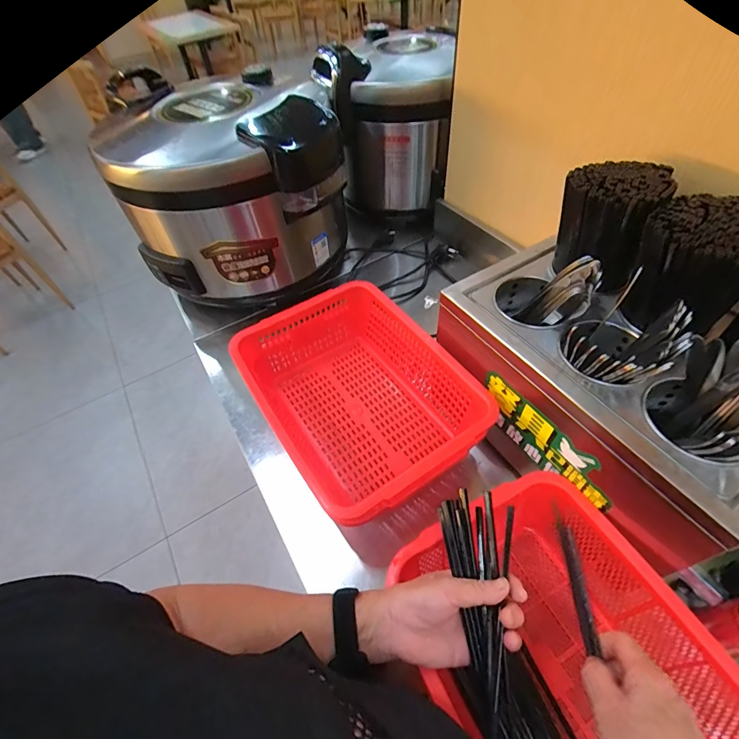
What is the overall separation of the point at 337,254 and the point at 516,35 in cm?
48.2

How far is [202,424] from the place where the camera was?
1.659 metres

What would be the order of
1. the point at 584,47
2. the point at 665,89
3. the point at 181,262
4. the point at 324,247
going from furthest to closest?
the point at 324,247 → the point at 181,262 → the point at 584,47 → the point at 665,89

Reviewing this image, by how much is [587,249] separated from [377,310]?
320 millimetres

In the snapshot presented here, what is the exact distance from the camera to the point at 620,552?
445 millimetres

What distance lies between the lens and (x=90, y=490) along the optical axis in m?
1.637

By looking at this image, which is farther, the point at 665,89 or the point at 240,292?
the point at 240,292

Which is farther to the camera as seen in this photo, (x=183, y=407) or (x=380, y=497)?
(x=183, y=407)

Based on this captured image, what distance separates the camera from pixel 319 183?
2.253ft

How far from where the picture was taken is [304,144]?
0.656 meters

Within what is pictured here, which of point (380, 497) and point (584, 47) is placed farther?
point (584, 47)

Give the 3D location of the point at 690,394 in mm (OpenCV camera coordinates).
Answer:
(362, 29, 438)

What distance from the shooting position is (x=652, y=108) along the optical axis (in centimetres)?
50.7

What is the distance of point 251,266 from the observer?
755 mm

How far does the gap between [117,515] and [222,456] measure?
1.551 feet

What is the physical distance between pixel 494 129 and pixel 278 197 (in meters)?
0.419

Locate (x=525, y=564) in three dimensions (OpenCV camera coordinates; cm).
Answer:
(20.3, 25.3, 50.4)

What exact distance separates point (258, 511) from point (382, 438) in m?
0.928

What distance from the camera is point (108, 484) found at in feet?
5.359

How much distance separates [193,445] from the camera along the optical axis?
1.630 meters

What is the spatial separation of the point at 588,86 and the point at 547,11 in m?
0.123

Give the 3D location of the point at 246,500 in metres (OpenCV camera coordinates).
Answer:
(-0.446, 0.472, 1.404)

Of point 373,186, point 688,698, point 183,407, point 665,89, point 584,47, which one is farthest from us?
point 183,407
